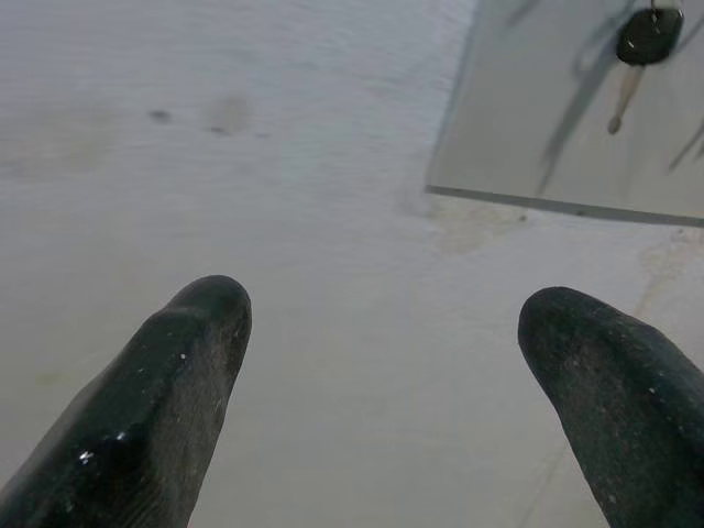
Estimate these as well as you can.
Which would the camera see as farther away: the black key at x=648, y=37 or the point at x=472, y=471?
point at x=472, y=471
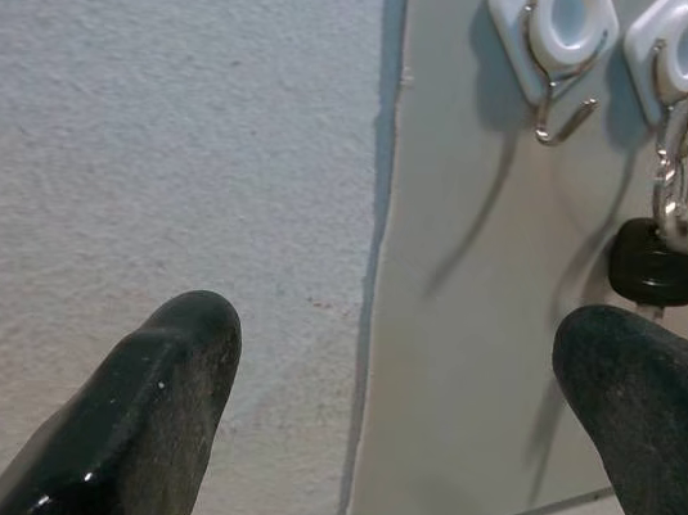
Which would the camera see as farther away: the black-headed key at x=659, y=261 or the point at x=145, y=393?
black-headed key at x=659, y=261
